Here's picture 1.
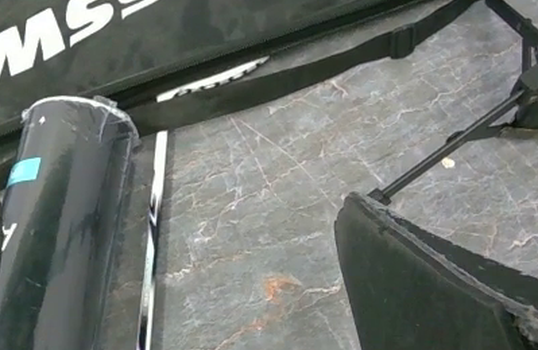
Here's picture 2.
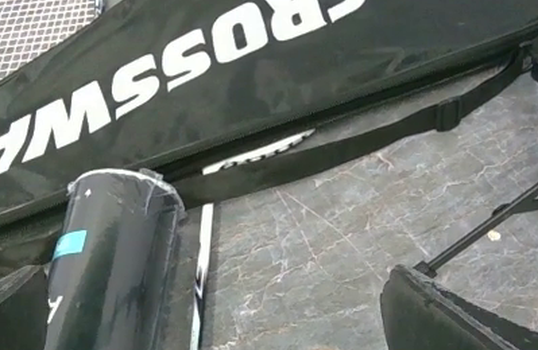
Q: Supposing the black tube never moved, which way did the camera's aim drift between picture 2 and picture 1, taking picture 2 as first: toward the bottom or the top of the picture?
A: The bottom
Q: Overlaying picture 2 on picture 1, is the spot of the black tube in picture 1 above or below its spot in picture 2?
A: Above
